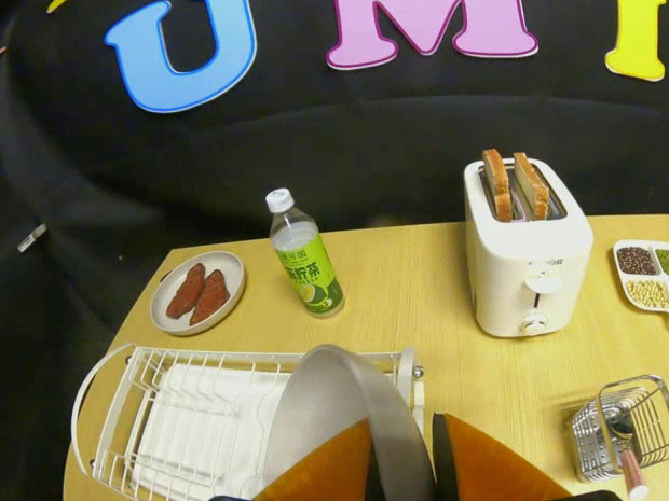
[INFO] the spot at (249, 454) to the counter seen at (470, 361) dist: 0.298 meters
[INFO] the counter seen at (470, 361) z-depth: 0.380 meters
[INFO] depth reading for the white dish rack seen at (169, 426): 0.395 meters
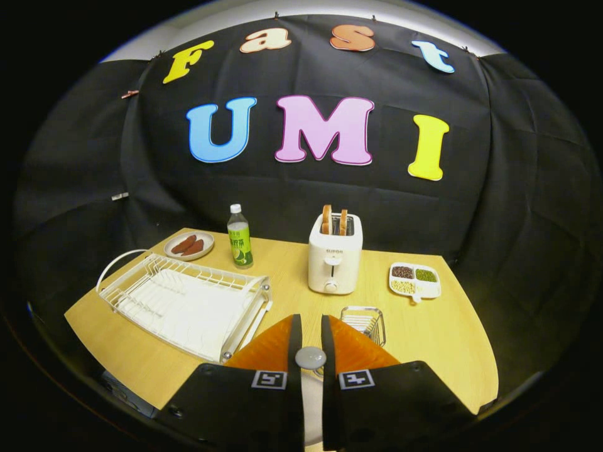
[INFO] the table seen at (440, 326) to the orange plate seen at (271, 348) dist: 0.462 meters
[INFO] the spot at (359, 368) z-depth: 0.068 meters
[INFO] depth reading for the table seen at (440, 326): 0.340 meters
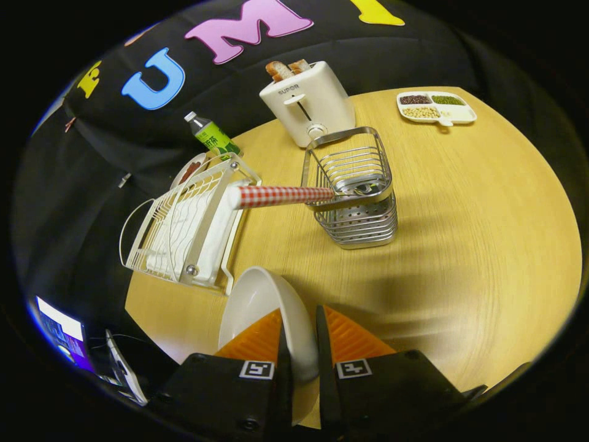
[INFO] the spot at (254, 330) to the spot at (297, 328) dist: 0.026 meters
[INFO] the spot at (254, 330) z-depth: 0.102 meters
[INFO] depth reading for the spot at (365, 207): 0.180 meters
